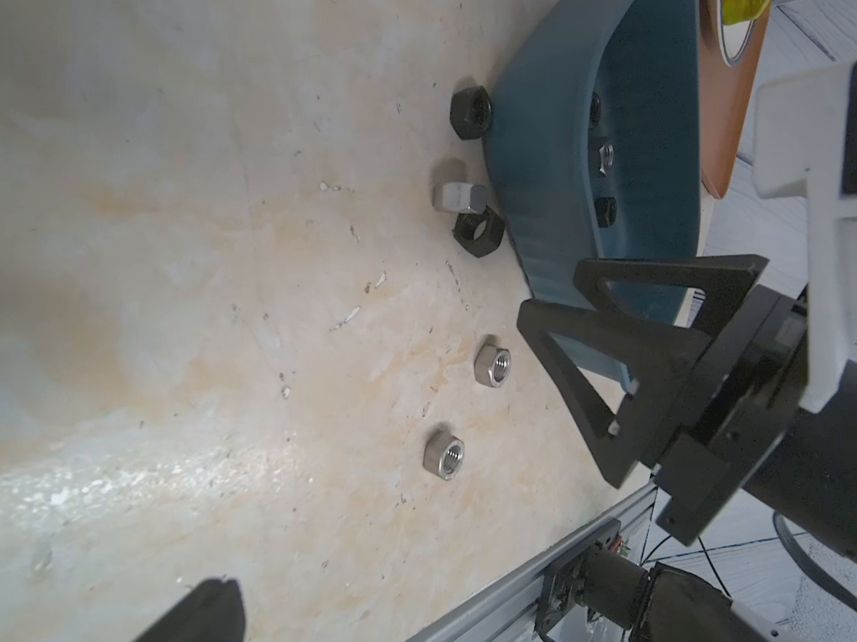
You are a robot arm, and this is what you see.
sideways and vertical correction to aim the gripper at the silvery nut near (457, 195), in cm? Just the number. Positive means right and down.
(+1.2, -4.6)
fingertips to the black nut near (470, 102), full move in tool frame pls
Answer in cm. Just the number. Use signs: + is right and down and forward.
(+1.8, -8.4, +18.1)
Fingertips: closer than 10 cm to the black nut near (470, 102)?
No.
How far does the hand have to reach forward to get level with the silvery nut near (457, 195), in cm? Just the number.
16.0
